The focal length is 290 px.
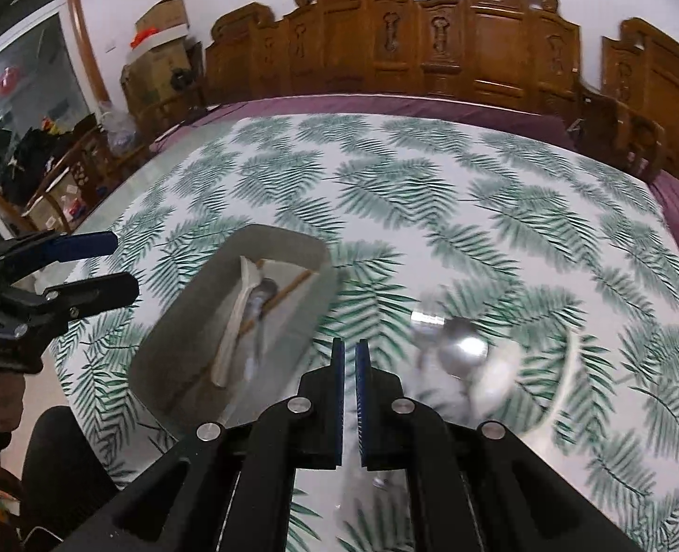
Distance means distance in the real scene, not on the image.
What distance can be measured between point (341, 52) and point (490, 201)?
3.968 feet

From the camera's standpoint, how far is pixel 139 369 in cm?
21.1

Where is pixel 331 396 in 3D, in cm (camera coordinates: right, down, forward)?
(-0.3, 3.7, 8.5)

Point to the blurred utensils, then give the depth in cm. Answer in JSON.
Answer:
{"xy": [458, 341], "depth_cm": 21.6}

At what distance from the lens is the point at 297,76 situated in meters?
1.238

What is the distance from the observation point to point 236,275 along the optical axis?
12.39 inches

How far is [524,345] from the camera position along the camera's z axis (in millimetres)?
214

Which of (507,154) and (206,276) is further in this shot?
(507,154)

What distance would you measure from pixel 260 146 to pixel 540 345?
62.4 cm

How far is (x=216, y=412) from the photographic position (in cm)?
22.1

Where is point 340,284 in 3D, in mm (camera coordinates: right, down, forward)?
(1, 9, 295)

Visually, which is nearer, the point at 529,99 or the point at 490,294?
the point at 490,294

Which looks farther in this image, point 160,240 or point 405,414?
point 160,240

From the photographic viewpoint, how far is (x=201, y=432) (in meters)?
0.064

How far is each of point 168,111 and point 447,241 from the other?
1.905 metres

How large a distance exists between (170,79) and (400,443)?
7.054 feet

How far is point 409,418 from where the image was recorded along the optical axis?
0.073 metres

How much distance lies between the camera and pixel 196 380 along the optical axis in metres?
0.244
